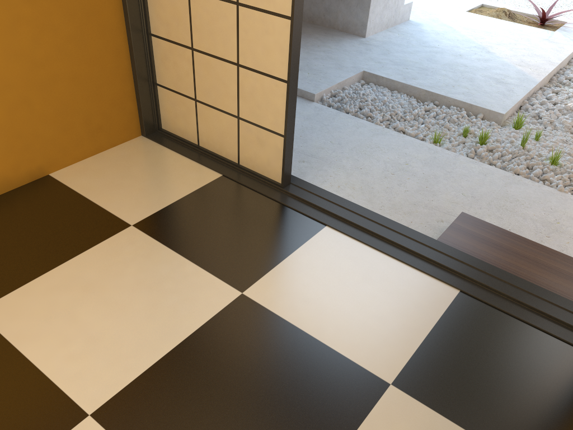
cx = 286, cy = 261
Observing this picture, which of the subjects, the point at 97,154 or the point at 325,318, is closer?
the point at 325,318

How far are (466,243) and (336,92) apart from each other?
6.55 ft

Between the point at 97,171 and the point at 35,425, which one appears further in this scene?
the point at 97,171

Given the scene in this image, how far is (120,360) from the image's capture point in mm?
1666

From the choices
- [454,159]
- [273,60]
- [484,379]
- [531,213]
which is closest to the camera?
[484,379]

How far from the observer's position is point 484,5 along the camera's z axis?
6132 mm

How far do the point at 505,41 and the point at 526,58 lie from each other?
19.1 inches

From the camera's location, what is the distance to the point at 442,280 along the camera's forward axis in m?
2.06

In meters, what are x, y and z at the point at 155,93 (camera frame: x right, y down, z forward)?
(-0.73, -0.94, 2.75)

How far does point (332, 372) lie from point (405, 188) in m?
1.51

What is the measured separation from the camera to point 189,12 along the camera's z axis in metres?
2.32

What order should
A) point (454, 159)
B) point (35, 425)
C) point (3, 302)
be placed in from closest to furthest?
1. point (35, 425)
2. point (3, 302)
3. point (454, 159)

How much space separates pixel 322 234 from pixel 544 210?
1.38 m

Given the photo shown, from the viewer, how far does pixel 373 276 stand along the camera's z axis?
206 centimetres

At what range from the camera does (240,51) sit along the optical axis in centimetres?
225

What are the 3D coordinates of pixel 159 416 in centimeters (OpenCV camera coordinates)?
(-39, 48, 152)

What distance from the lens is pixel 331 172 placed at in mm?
2939

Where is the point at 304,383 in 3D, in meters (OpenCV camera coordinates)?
(0.06, 0.40, 1.64)

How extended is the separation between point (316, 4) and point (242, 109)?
3.14 m

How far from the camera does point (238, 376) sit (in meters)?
1.64

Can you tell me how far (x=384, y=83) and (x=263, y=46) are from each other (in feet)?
7.08

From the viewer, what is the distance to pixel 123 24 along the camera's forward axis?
97.5 inches

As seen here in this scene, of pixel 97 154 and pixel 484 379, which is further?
pixel 97 154
